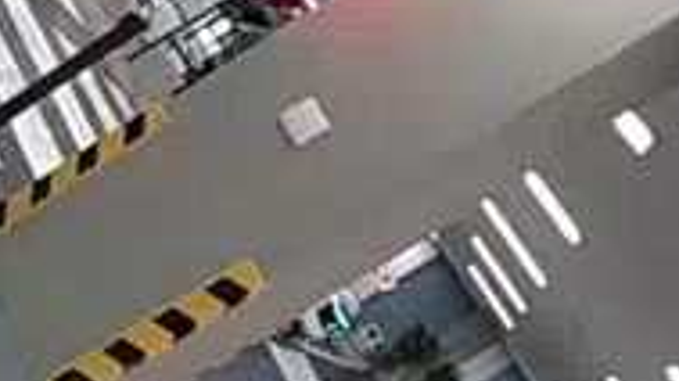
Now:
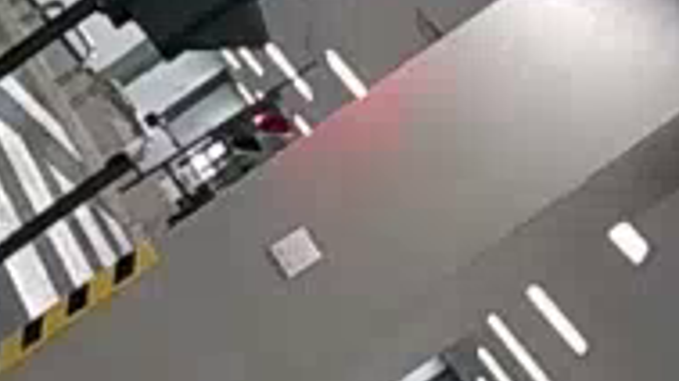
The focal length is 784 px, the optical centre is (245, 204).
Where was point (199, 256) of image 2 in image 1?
[208, 122]
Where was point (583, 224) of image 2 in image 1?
[592, 110]
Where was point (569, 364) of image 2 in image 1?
[560, 254]
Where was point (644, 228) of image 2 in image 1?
[650, 117]
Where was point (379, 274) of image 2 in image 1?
[386, 147]
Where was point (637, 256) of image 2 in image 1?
[641, 146]
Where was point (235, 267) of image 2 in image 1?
[243, 134]
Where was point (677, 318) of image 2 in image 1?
[673, 211]
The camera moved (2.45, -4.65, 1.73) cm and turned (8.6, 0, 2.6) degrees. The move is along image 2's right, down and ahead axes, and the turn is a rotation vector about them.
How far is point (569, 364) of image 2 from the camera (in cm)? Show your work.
In image 1: (560, 254)
Lens distortion: small
Without the rotation = (560, 254) rotated by (-8.6, 0, -2.6) degrees = (571, 359)
Shift in y = 359 - 364 = -5 px, too small to triangulate
Depth ≈ 688.7 cm
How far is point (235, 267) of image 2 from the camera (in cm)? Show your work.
In image 1: (243, 134)
Lens distortion: small
Without the rotation = (243, 134) rotated by (-8.6, 0, -2.6) degrees = (243, 252)
Shift in y = 252 - 267 = -15 px
Pixels from centre = 252 - 204 = 48 px
Depth = (focal length × move down - pixels from centre × move ahead) / shift = (784 × (-4.65) - 48 × 1.73) / (-15) = (-3645.6 - 83.04) / (-15) = -3728.64 / (-15) = 248.6 cm
